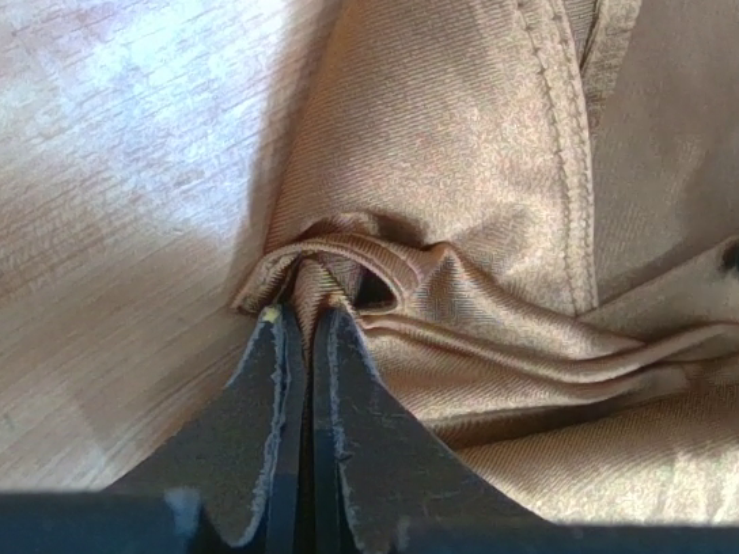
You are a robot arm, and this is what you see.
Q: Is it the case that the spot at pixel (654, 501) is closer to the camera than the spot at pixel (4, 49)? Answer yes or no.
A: no
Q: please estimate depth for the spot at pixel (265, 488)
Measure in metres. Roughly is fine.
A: 0.08 m
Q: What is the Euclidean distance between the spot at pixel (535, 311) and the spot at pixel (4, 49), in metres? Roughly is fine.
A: 0.11 m
